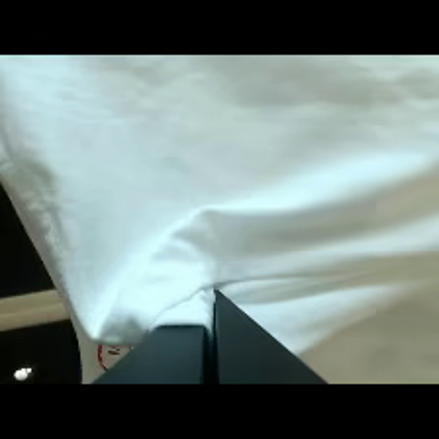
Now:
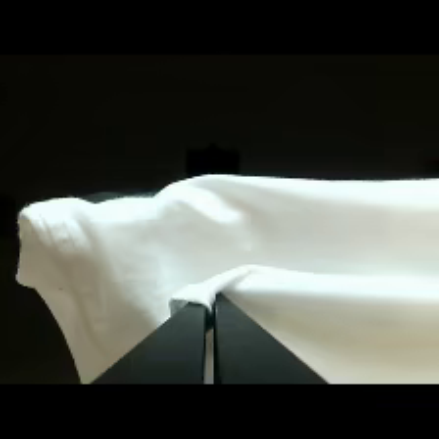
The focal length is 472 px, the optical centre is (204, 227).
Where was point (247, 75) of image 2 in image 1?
out of view
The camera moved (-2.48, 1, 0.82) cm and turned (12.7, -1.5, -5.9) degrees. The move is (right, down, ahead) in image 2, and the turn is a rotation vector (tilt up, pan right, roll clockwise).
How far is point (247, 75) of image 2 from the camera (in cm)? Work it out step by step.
In image 1: out of view, so can't triangulate
Depth by eye: about 18.9 cm
